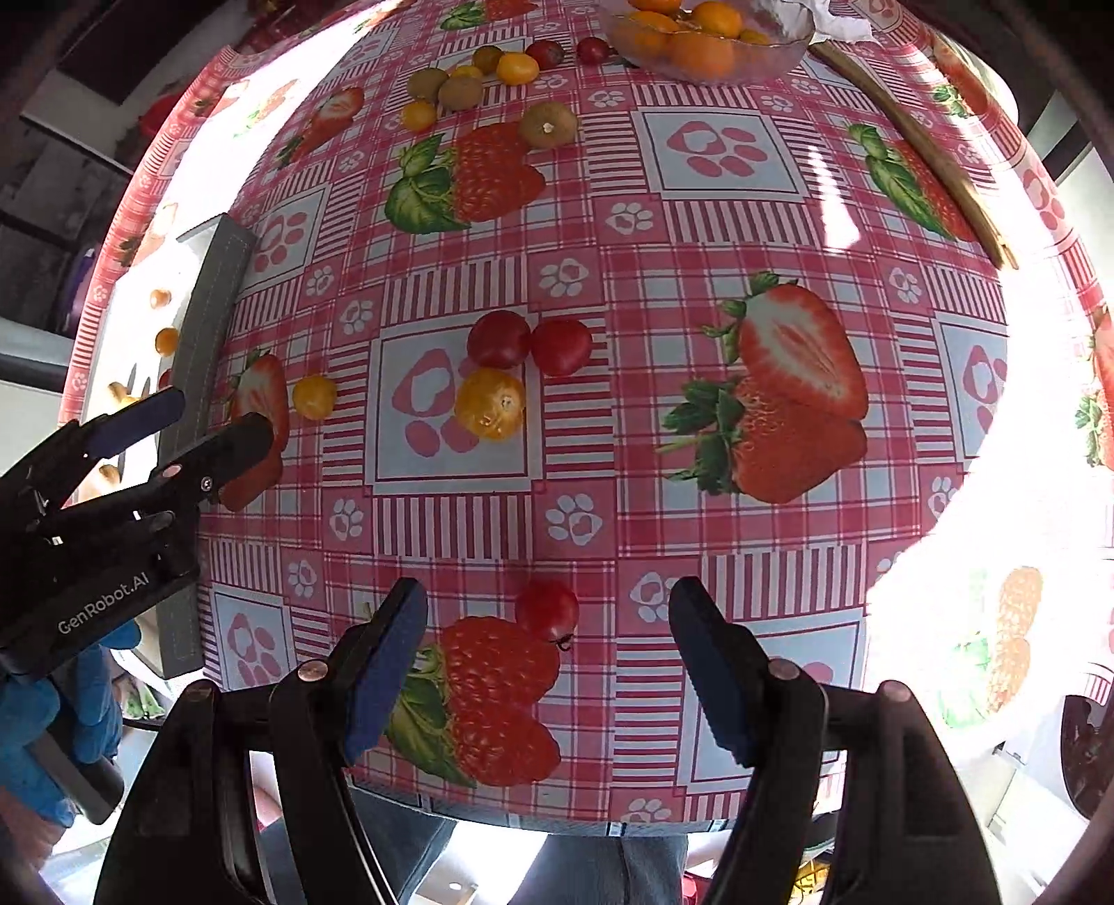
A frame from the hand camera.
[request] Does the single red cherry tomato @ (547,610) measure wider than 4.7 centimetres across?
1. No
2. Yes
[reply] 1
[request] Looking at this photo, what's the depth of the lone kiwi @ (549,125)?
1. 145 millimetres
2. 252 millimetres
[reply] 1
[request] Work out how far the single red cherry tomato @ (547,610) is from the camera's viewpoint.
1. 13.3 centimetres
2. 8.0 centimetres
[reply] 1
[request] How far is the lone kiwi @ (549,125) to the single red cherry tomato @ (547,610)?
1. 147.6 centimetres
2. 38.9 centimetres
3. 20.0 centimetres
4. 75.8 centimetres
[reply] 3
